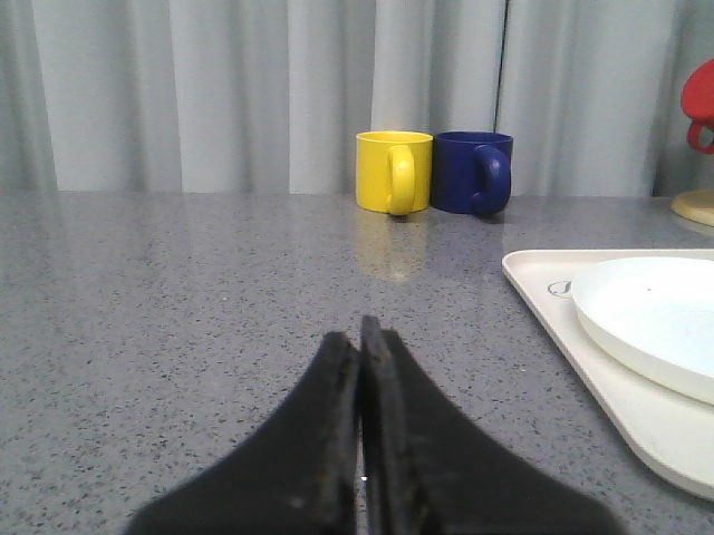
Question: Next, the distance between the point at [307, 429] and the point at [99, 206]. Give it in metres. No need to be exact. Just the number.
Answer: 0.62

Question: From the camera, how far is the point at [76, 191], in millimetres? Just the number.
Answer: 698

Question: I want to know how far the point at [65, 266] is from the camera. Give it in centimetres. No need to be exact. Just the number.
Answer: 45

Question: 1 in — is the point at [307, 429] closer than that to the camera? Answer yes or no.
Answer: no

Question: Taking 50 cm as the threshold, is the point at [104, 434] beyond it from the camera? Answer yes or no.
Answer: no

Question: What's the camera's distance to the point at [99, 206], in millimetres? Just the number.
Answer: 629

